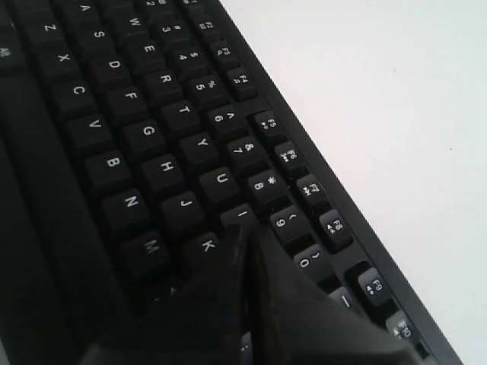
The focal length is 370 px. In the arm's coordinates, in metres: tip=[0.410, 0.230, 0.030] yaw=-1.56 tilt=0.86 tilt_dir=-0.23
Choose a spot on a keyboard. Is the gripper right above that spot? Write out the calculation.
Keyboard: at (151, 137)
Going straight down, the gripper lands at: (228, 286)
Error right in the picture ≈ -0.035 m
Error up in the picture ≈ 0.059 m
Picture right, in the arm's axes = (cos(yaw), sin(yaw)) = (cos(-1.56), sin(-1.56)) = (0.011, -1.000)
Picture up, in the arm's axes = (-sin(yaw), cos(yaw)) = (1.000, 0.011)
Move = error right · picture right + error up · picture up = -0.035 · (0.011, -1.000) + 0.059 · (1.000, 0.011) = (0.059, 0.036) m
Target = tip + move = (0.410, 0.230) + (0.059, 0.036) = (0.469, 0.266) m
Length of the move = √(0.059² + 0.036²) = 0.069 m
Lined up (within 0.02 m)? 0.069 ≥ 0.02, so no
